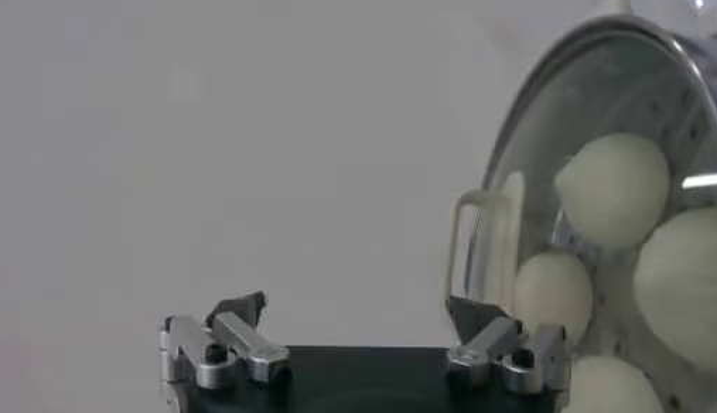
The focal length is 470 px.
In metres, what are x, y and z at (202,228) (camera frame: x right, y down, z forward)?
(-0.213, 0.030, 0.627)

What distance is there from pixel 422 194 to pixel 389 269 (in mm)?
112

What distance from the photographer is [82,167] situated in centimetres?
61.8

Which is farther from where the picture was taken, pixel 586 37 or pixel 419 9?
pixel 419 9

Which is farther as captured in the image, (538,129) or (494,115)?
(494,115)

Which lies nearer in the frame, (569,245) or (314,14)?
(569,245)

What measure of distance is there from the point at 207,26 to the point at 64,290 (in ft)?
1.346

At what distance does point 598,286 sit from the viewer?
14.36 inches

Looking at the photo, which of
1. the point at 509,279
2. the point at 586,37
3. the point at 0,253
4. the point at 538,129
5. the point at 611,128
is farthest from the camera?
the point at 0,253

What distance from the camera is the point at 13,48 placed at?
2.028ft

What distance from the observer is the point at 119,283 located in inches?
24.17

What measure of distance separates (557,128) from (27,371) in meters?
0.692

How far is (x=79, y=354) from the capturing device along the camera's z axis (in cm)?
60.3

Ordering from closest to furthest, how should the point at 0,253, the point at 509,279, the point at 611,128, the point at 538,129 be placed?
the point at 611,128 → the point at 538,129 → the point at 509,279 → the point at 0,253

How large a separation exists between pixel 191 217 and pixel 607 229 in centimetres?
50.0

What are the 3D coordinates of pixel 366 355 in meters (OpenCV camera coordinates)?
(0.003, 0.054, 0.172)

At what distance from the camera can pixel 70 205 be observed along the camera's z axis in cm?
61.4

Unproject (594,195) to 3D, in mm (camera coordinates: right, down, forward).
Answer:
(159, -7, 319)

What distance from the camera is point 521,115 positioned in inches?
15.15

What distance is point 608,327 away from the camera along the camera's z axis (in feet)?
1.134

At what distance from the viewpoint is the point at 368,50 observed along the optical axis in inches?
25.65

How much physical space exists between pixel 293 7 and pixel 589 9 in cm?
43.4

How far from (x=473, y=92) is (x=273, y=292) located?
0.390 metres
